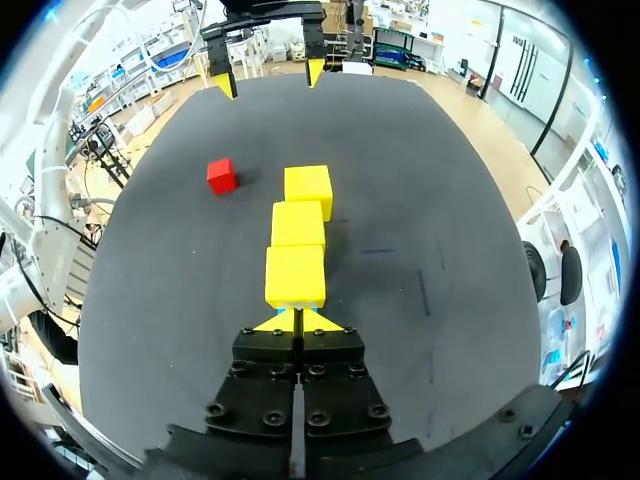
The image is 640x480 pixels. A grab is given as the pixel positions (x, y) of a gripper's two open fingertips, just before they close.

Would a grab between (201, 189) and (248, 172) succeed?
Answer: Yes

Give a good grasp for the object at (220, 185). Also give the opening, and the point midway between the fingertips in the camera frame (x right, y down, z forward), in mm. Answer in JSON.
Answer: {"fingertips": [[206, 185], [244, 174]], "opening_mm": 53, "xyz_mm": [-106, -69, 253]}

